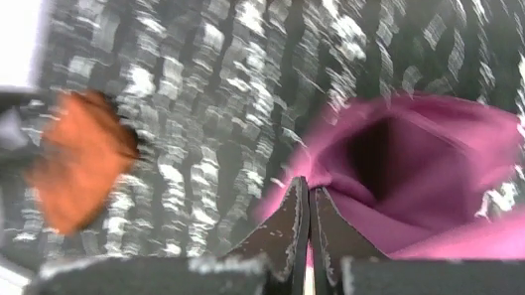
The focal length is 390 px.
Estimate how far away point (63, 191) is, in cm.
55.7
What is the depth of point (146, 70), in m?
0.55
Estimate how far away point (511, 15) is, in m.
0.38
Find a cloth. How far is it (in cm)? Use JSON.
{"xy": [89, 149], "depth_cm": 54.5}
